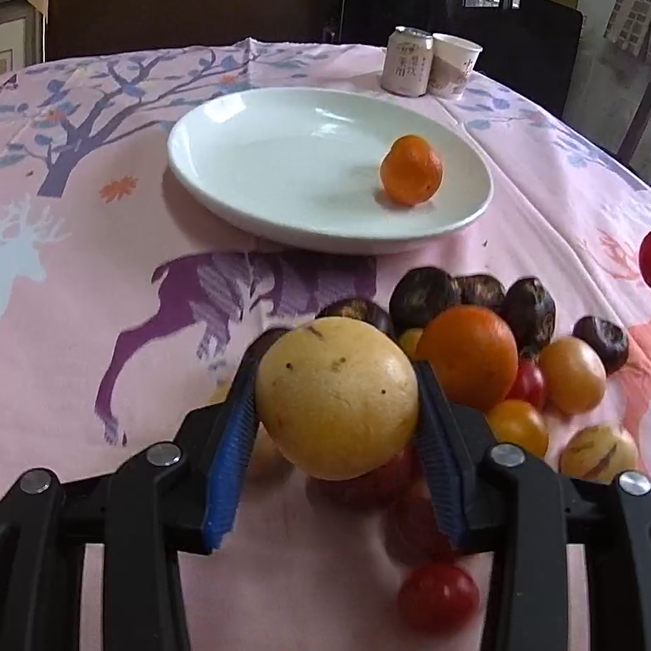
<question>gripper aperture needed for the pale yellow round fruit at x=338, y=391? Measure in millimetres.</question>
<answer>The pale yellow round fruit at x=338, y=391: about 38 millimetres.</answer>
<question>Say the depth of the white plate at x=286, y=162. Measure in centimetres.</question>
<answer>The white plate at x=286, y=162 sits about 35.8 centimetres away.</answer>
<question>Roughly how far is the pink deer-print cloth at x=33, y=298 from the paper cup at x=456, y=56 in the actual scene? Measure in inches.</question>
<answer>They're about 22.1 inches apart.</answer>
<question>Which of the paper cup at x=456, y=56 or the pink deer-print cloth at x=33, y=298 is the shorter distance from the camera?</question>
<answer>the pink deer-print cloth</answer>
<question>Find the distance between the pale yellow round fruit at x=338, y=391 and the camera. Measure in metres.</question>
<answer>About 0.094 metres.</answer>
